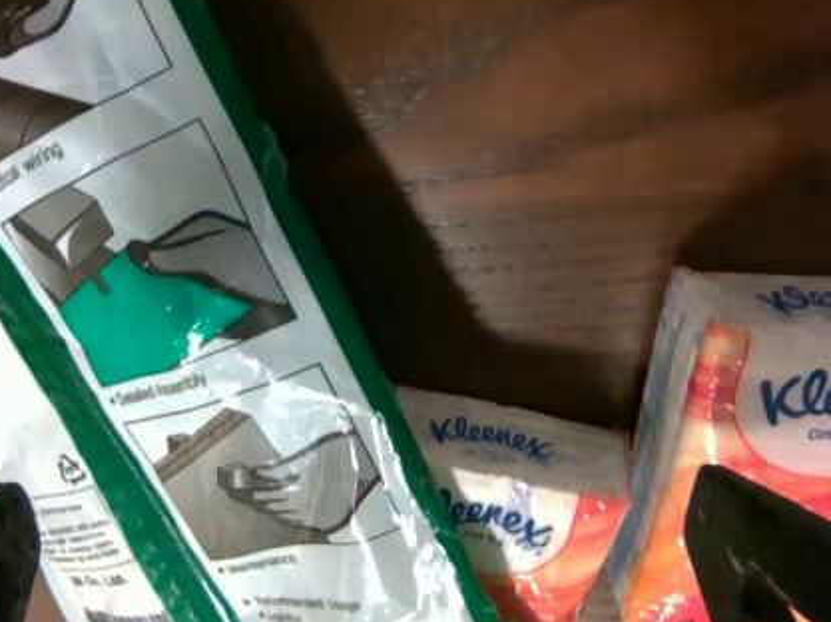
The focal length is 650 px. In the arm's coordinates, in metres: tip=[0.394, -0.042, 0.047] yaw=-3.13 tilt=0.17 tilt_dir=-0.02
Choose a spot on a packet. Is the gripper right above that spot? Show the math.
Packet: pixel (820, 379)
Going straight down, the gripper lands at: (373, 422)
Gap right in the image: about 0.072 m
Gap up in the image: about 0.017 m
Image right, in the arm's axes = (cos(yaw), sin(yaw)) = (cos(-3.13), sin(-3.13)) = (-1.000, -0.012)
Image up, in the arm's axes = (-sin(yaw), cos(yaw)) = (0.012, -1.000)
Move = gap right * image right + gap up * image up = 0.072 * (-1.000, -0.012) + 0.017 * (0.012, -1.000) = (-0.072, -0.018) m
Target = tip + move = (0.394, -0.042) + (-0.072, -0.018) = (0.322, -0.060) m
Distance to move = sqrt((-0.072)^2 + (-0.018)^2) = 0.074 m
Lined up (within 0.02 m)? 0.074 >= 0.02, so no
